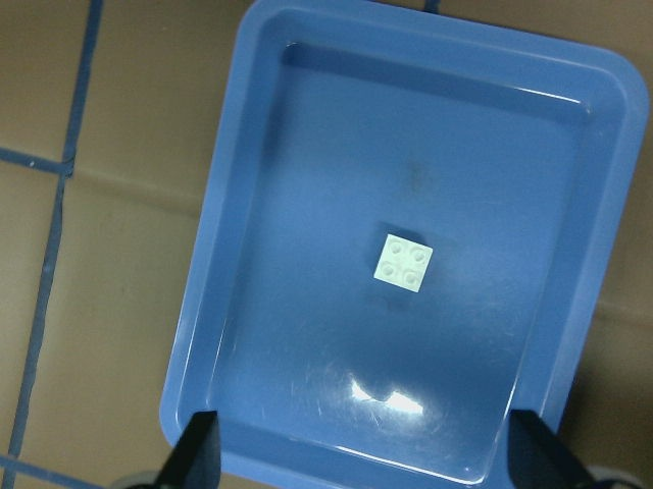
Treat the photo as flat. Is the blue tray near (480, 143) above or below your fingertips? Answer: In the photo, the blue tray near (480, 143) is above the fingertips.
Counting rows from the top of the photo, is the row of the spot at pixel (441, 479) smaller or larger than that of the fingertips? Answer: The row number is larger for the spot at pixel (441, 479).
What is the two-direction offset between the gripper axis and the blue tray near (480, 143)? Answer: 9.1 centimeters to the right and 11.0 centimeters up to line up with the blue tray near (480, 143).
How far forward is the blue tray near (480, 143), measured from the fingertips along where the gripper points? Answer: 18.4 centimeters or so.
